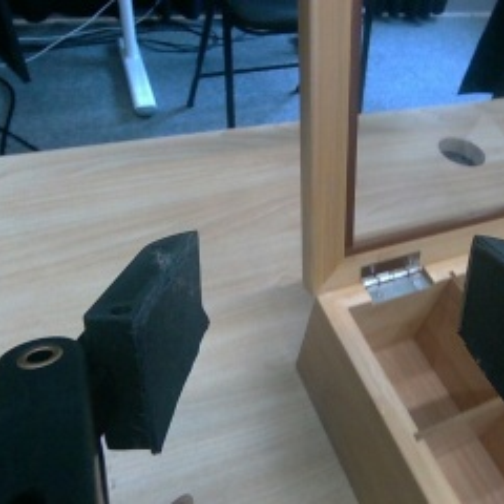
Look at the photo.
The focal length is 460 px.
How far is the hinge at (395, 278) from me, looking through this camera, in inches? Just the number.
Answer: 9.7
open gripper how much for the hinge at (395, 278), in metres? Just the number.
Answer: 0.019
